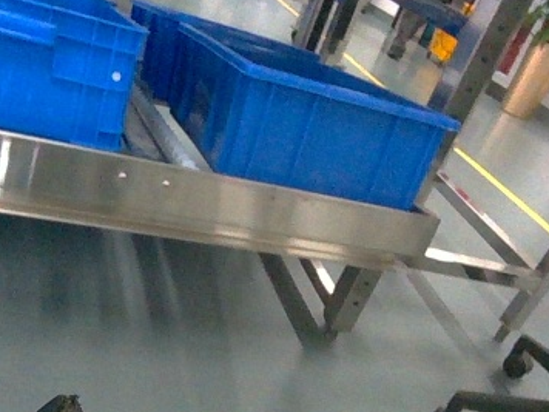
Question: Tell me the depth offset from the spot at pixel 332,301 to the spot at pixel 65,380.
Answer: About -17.1in.

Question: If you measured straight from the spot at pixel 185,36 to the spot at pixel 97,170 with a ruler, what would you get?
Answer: About 16.8in.

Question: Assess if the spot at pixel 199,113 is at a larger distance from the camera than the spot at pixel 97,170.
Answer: Yes.

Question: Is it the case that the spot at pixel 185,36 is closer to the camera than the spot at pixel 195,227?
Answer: No.

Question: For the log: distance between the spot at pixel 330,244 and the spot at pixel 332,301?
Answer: About 15.9in.

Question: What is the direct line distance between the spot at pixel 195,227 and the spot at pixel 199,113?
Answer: About 8.7in.

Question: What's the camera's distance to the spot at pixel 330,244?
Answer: About 38.3in.

